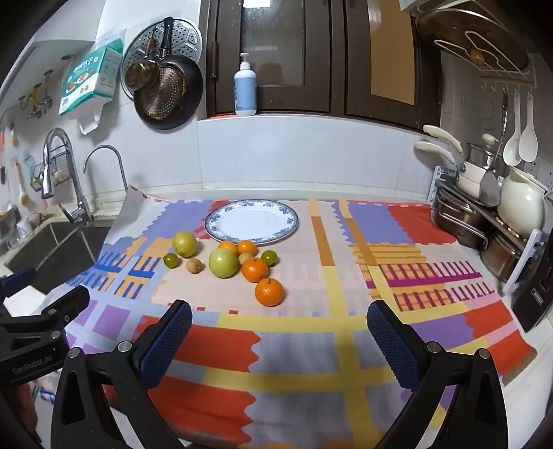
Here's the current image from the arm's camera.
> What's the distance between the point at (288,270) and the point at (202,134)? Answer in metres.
roughly 0.436 metres
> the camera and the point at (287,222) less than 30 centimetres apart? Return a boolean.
false
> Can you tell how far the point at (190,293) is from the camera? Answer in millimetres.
I'd say 309 millimetres.
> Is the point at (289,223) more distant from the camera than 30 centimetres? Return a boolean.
true
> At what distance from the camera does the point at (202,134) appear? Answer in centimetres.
That's 51.1 centimetres.
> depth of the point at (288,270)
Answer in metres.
It's 0.363 metres away.
